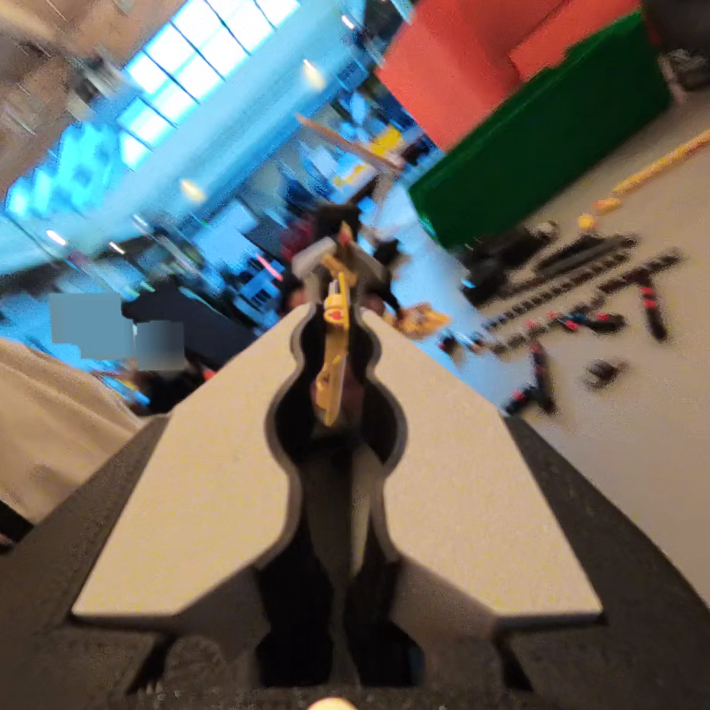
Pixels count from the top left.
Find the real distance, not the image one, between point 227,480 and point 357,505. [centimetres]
30.0 centimetres

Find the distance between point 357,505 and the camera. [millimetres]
368 millimetres

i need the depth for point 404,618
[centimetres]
7.2 centimetres

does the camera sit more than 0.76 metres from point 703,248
no

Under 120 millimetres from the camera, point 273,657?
no

